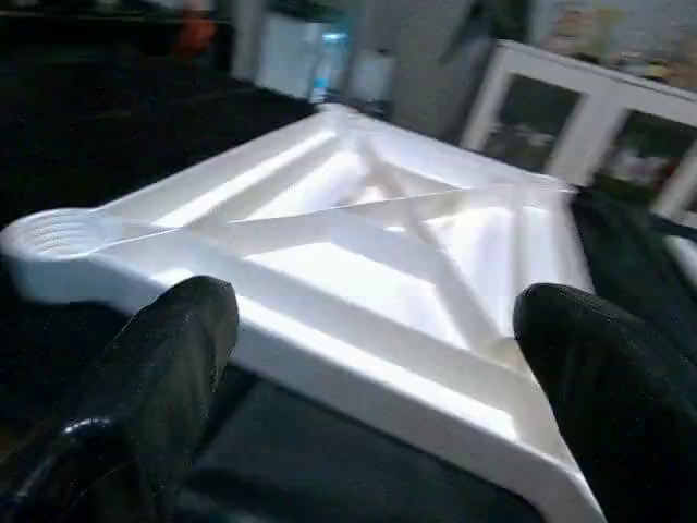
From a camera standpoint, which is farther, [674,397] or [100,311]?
[100,311]

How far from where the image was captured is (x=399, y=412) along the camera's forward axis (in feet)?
0.740

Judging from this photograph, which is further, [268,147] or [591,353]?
[268,147]

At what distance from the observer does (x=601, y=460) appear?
79 millimetres

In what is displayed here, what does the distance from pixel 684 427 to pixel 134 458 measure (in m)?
0.082

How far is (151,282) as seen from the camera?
23.9 centimetres

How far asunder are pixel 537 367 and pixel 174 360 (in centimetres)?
7.7

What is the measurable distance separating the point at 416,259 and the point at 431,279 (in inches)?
0.83

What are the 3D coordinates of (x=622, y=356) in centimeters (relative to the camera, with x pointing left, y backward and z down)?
(-5.0, -7.7, 1.6)

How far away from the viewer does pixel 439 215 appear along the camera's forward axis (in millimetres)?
472

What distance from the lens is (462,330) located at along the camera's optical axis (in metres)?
0.305

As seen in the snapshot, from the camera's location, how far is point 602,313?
0.282 feet

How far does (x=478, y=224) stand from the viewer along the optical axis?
0.474m

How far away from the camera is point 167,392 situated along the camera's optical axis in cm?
6.9

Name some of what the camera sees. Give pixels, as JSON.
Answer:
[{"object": "round corner socket", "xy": [54, 233]}]

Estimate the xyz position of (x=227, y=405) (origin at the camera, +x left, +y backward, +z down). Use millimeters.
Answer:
(61, -219, 70)

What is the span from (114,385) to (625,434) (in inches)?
3.34

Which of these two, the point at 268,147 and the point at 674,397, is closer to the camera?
the point at 674,397
